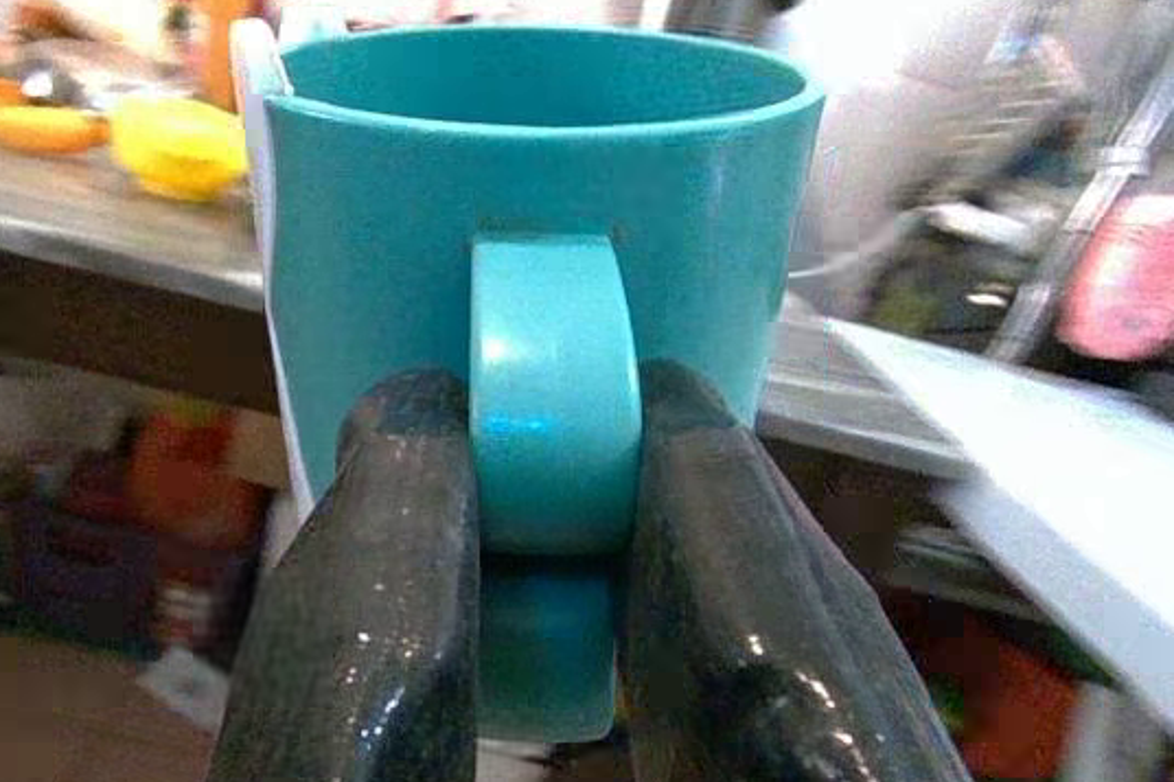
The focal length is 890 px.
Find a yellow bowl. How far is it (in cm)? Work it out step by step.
Position in the image: (182, 145)
Endpoints: (179, 99), (179, 198)
Apparent size = 198 - 99 = 99 px
True size ≈ 6.8 cm
Depth = focal length · true size / apparent size = 890 · 6.8 / 99 = 61.1 cm
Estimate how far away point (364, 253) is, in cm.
9.9
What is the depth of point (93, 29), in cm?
83.4
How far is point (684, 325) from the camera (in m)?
0.103
